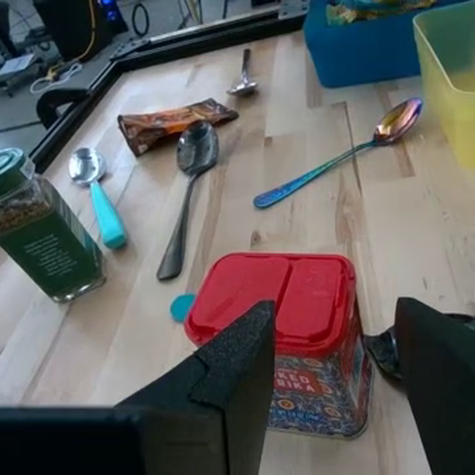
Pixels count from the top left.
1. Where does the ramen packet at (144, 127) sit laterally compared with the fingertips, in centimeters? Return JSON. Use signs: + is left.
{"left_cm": 17.3}
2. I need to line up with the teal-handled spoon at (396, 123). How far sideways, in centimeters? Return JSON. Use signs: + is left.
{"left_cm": -7.6}
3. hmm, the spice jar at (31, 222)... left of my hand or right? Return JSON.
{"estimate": "left"}
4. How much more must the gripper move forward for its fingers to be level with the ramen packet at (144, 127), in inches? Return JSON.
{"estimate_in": 14.5}
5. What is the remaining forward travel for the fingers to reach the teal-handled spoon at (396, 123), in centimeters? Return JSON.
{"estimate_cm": 28.8}
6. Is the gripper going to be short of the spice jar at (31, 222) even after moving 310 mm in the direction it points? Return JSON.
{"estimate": false}
